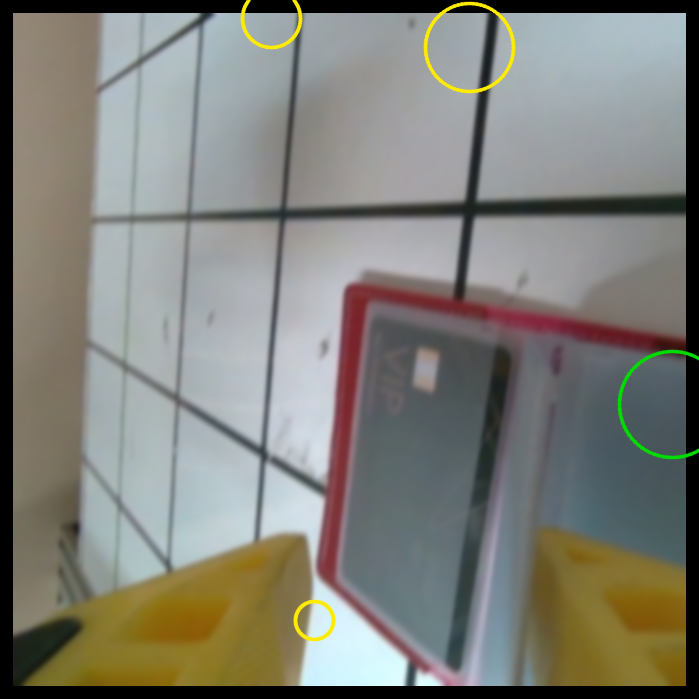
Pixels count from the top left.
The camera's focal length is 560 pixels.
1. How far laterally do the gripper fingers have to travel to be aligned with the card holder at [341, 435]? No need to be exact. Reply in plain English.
That's 22 mm to the left.
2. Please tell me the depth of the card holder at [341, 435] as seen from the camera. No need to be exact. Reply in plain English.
I'd estimate 184 mm.
